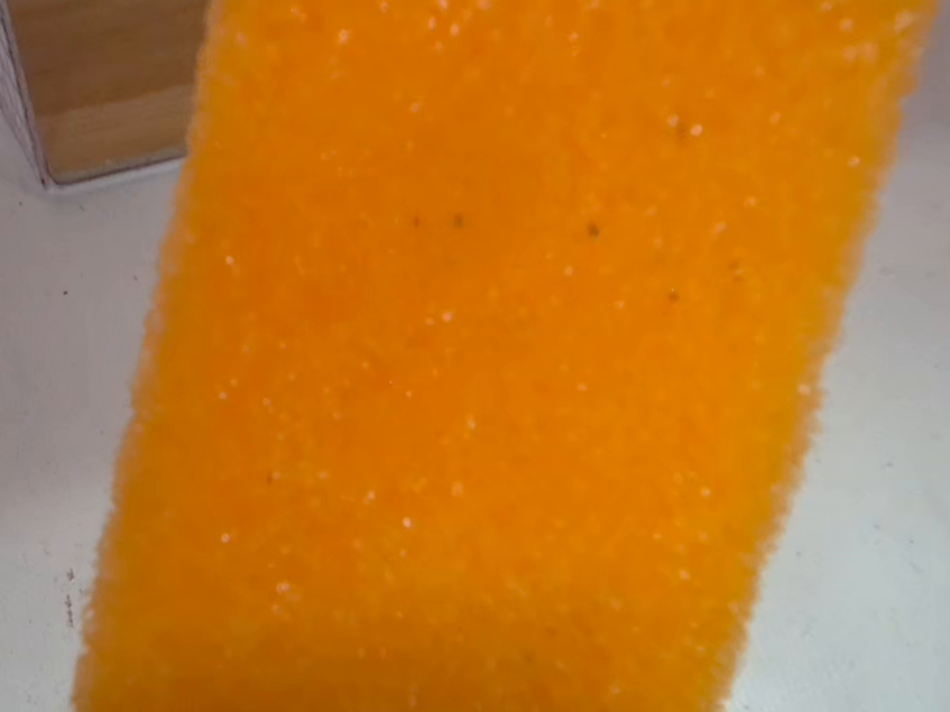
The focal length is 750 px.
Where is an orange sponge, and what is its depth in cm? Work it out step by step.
Location: (554, 66)
Edges: (151, 325), (783, 504)
Size in the image = sqrt((783 - 151)**2 + (504 - 325)**2) = 657 px
Physical size ~ 6.4 cm
Distance from the camera = focal length * physical size / size in the image = 750 * 6.4 / 657 = 7.3 cm
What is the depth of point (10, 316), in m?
0.276
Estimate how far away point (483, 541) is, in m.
0.073
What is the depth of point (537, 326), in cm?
7.1
